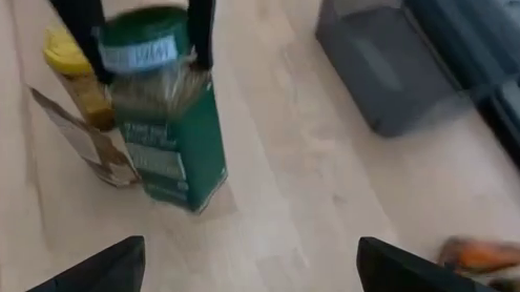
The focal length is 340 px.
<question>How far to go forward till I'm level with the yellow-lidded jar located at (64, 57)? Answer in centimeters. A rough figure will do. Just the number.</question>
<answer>20</answer>
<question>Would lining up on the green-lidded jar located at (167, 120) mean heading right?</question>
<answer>No.</answer>
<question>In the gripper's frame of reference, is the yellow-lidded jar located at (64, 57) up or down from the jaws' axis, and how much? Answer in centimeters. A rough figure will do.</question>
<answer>up 6</answer>
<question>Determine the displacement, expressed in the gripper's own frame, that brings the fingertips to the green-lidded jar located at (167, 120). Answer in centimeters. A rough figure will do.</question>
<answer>left 4, up 3, forward 7</answer>
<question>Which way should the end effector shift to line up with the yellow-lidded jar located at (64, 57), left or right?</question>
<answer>left</answer>
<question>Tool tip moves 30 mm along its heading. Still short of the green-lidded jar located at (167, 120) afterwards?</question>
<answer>Yes.</answer>
